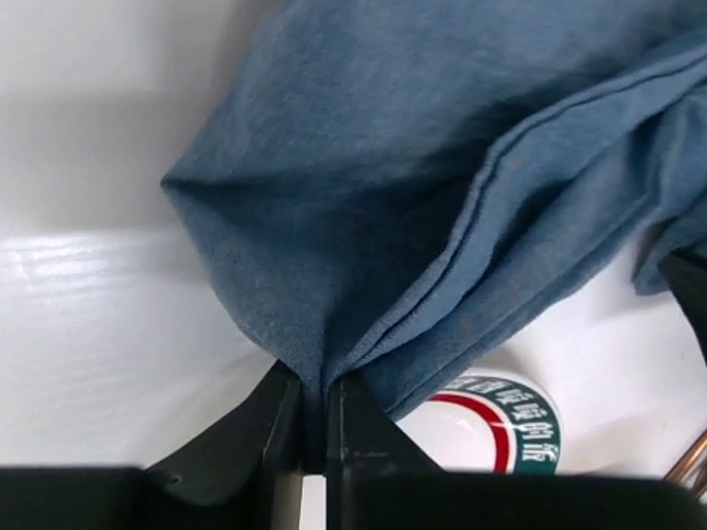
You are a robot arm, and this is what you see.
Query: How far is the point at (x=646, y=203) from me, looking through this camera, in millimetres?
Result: Around 197 millimetres
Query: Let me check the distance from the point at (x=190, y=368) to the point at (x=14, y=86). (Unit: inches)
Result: Around 3.7 inches
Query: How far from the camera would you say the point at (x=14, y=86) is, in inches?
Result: Around 5.1 inches
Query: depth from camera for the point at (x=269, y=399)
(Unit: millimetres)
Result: Around 110 millimetres
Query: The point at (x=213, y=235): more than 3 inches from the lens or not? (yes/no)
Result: Yes
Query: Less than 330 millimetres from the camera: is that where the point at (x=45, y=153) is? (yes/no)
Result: Yes
